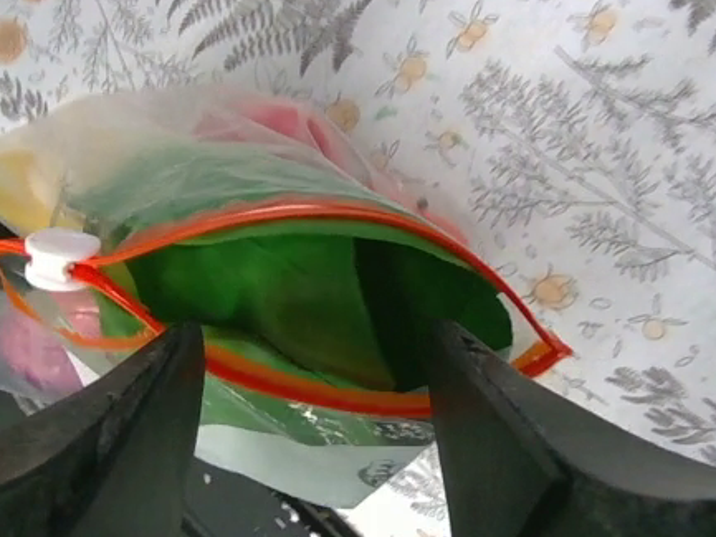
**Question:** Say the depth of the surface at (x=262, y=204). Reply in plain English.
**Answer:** The surface at (x=262, y=204) lies at roughly 15.1cm from the camera.

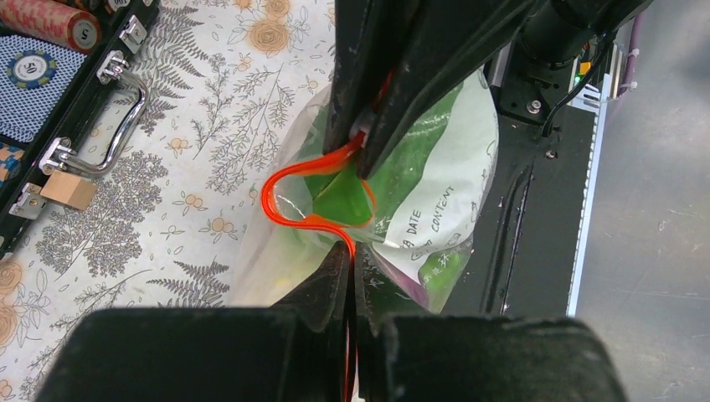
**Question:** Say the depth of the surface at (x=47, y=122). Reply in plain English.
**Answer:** The surface at (x=47, y=122) lies at roughly 30.1cm from the camera.

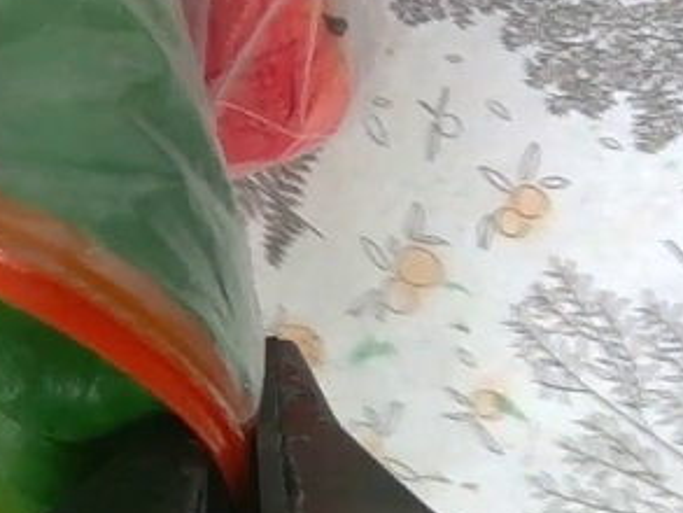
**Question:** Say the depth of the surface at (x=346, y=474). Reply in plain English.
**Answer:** The surface at (x=346, y=474) lies at roughly 9.4cm from the camera.

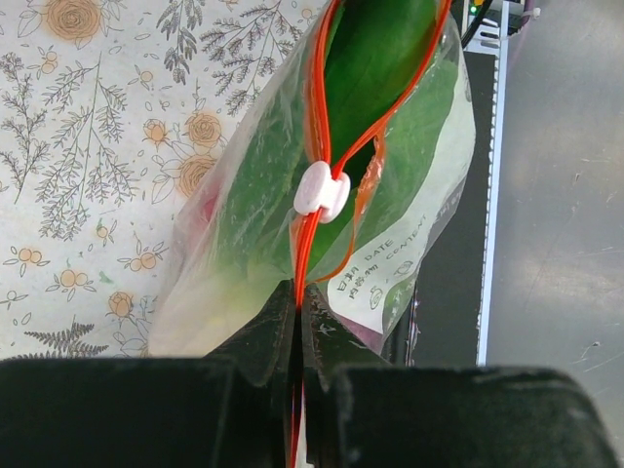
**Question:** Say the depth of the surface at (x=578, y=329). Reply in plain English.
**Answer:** The surface at (x=578, y=329) lies at roughly 36.6cm from the camera.

